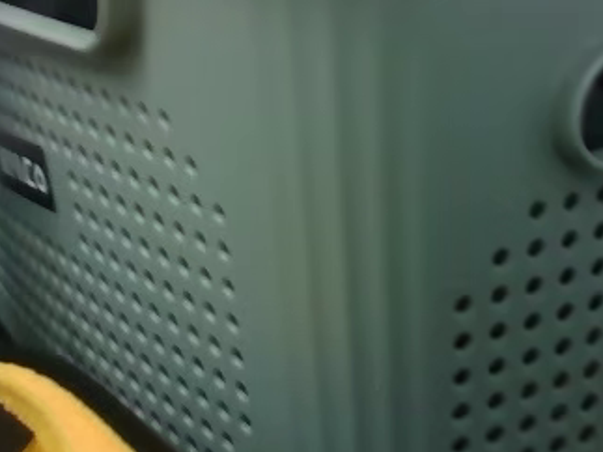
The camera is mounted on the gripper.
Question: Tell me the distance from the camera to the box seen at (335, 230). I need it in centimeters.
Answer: 26.3 centimetres

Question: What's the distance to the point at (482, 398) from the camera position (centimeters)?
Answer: 29.2 centimetres

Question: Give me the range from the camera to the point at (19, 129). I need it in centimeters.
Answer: 38.2 centimetres

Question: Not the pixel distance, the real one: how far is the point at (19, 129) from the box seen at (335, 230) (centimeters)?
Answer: 15.9 centimetres

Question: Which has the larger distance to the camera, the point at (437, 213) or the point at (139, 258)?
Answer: the point at (139, 258)

